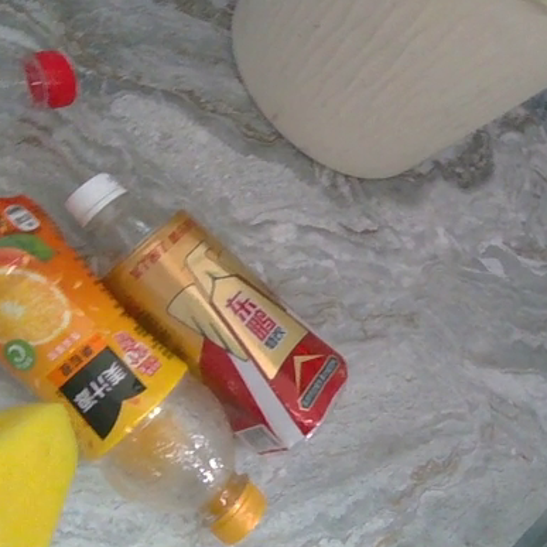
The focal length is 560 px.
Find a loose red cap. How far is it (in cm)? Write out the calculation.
Pixel: (50, 78)
Edge pixels: (44, 51), (58, 107)
Span in pixels = sqrt((58 - 44)^2 + (107 - 51)^2) = 58 px
Actual span: about 3.1 cm
Distance from the camera = focal length * actual span / span in pixels = 560 * 3.1 / 58 = 29.9 cm
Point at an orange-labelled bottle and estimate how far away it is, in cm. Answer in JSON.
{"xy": [45, 332], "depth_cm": 24.8}
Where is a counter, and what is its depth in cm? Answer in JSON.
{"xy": [491, 311], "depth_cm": 51.7}
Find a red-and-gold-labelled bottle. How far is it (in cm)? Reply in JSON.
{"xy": [236, 339], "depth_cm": 29.0}
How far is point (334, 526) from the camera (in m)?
0.35
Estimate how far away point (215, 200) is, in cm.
39.3
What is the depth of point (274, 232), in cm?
41.1
